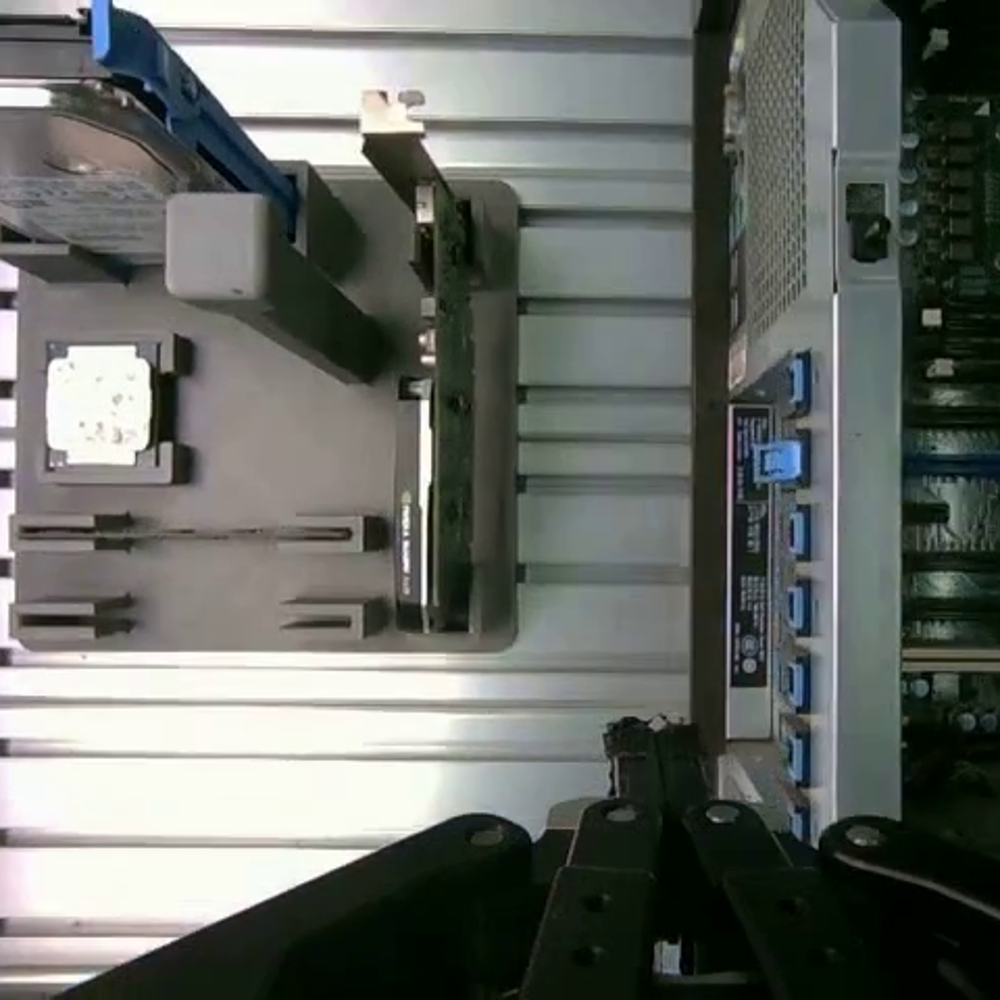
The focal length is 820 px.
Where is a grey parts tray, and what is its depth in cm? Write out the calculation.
Location: (290, 446)
Opposite edges: (20, 413), (516, 416)
Size in pixels = √((516 − 20)² + (416 − 413)²) = 496 px
Physical size ≈ 21.6 cm
Distance = focal length × physical size ÷ size in pixels = 820 × 21.6 ÷ 496 = 35.7 cm
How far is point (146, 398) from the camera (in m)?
0.34
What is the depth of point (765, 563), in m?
0.35
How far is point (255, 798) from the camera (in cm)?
36.3
